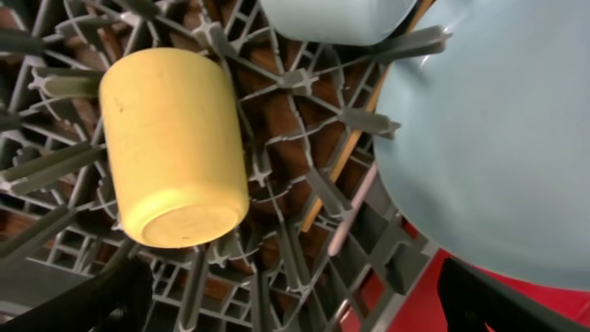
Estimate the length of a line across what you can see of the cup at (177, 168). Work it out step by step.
Physical size ≈ 10.2 cm
Endpoints: (159, 48), (190, 246)
Apparent size = √((190 - 159)² + (246 - 48)²) = 200 px
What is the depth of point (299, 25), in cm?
14.4
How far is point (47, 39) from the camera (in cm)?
18.8
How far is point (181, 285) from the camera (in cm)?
25.7
